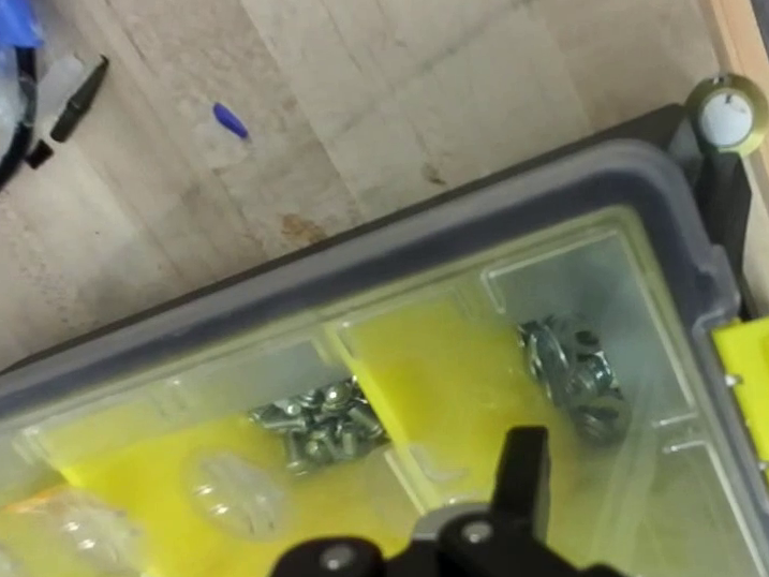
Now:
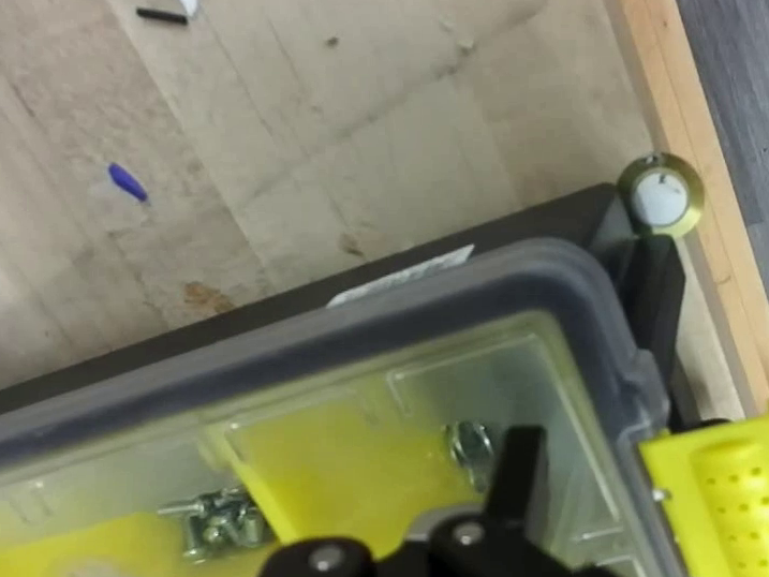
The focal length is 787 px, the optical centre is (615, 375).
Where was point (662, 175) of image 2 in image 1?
[728, 95]
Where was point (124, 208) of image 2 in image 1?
[227, 145]
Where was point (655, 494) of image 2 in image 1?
[728, 380]
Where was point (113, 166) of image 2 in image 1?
[216, 106]
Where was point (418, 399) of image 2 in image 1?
[509, 297]
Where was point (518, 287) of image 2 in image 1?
[602, 184]
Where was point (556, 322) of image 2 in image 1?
[636, 216]
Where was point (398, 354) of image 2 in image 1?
[492, 252]
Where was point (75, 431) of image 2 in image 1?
[209, 331]
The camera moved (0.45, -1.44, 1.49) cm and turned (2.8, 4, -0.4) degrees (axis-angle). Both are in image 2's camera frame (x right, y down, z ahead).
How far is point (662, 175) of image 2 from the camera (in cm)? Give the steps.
Same point in image 1: (728, 95)
Lens distortion: small
With the camera's turn undone = (728, 95) rotated by (-2.8, -4, 0.4) degrees = (673, 140)
Shift in y = 140 - 175 = -35 px
Pixels from centre = 140 - 375 = -235 px
Depth = (focal length * move down - pixels from centre * move ahead) / shift = (787 * (-1.44) - (-235) * 1.49) / (-35) = (-1133.28 - (-350.15)) / (-35) = -783.13 / (-35) = 22.4 cm
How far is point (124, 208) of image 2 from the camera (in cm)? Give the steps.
Same point in image 1: (227, 145)
Lens distortion: small
With the camera's turn undone = (227, 145) rotated by (-2.8, -4, 0.4) degrees = (164, 175)
Shift in x = 164 - 124 = 40 px
Pixels from centre = 164 - 615 = -451 px
Depth = (focal length * move right - pixels from centre * move ahead) / shift = (787 * 0.45 - (-451) * 1.49) / 40 = (354.15 - (-671.99)) / 40 = 1026.14 / 40 = 25.7 cm
